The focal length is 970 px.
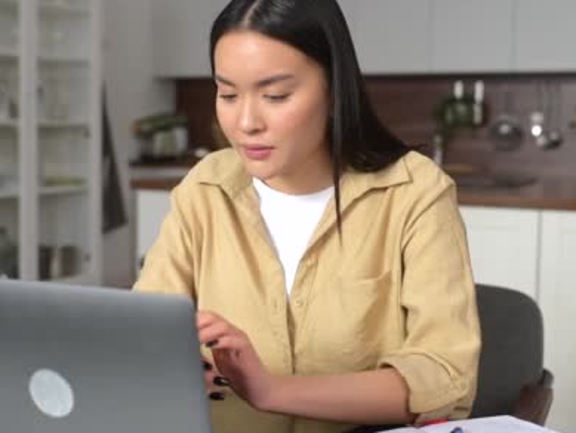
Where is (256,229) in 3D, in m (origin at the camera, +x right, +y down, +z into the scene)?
(-0.04, 0.02, 1.31)

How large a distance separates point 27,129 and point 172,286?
350 cm

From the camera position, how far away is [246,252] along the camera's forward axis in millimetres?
1320

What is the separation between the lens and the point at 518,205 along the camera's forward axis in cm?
283

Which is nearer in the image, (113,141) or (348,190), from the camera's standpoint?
(348,190)

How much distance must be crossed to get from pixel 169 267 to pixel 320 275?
0.76 ft

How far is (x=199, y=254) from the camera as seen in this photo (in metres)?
1.39

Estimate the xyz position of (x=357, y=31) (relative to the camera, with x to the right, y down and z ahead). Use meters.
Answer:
(0.37, -0.98, 5.16)

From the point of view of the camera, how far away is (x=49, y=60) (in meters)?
4.85

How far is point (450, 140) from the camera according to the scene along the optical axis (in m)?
5.28

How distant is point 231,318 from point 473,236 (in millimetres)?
1718

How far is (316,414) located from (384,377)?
10 cm

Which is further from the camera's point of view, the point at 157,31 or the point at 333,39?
the point at 157,31

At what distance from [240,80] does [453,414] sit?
49 cm

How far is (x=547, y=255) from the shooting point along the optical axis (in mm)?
2820

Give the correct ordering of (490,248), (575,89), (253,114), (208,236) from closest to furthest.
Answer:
(253,114) < (208,236) < (490,248) < (575,89)

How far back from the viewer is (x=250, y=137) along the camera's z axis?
1137 mm

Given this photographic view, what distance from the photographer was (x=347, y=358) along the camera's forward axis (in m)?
1.28

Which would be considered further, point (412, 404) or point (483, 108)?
point (483, 108)

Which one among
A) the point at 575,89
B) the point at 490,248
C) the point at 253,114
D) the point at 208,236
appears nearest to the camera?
the point at 253,114

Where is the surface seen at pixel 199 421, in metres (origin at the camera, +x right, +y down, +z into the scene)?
(-0.07, 0.16, 0.75)

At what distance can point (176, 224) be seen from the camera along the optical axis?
1.38 meters

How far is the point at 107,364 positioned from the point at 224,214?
596mm
